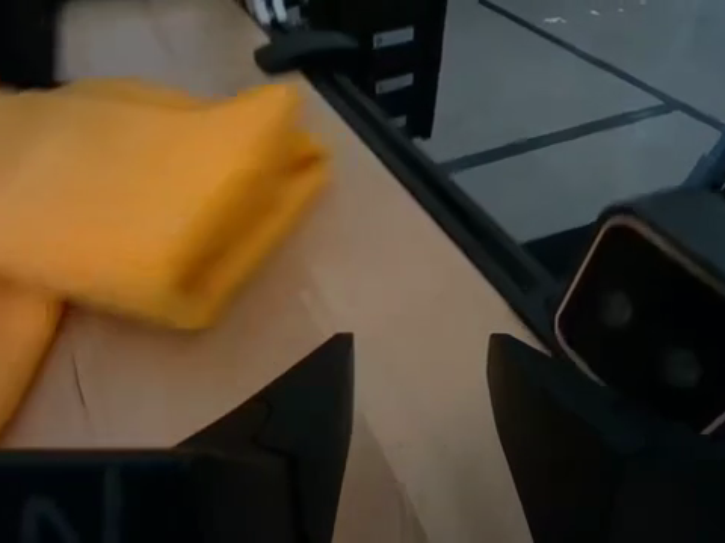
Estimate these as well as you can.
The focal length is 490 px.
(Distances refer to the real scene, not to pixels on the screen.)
Can you measure the point at <461, 302> to the point at <361, 201>? Reply in plain English. -> Straight-line distance, the point at <461, 302> to the point at <361, 201>: 6.2 centimetres.
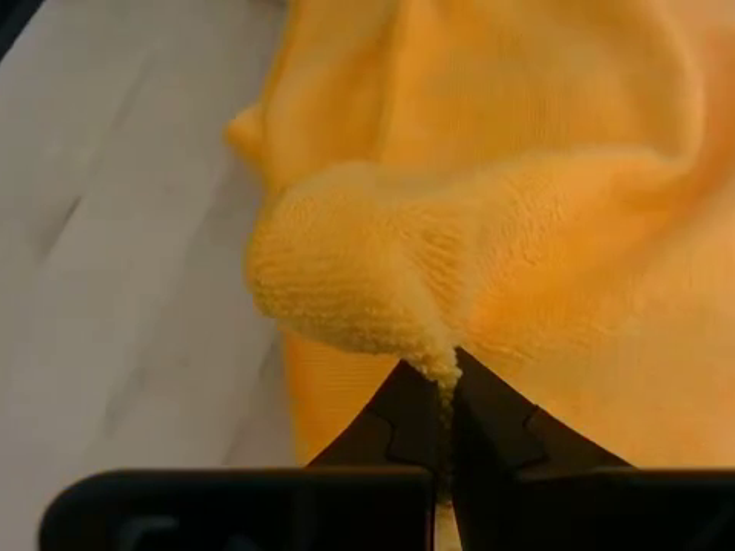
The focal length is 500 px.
Can you measure the point at <348, 104> to the point at <349, 34>? Reply in plain English. -> Straight-line distance, the point at <348, 104> to the point at <349, 34>: 3.6 centimetres.
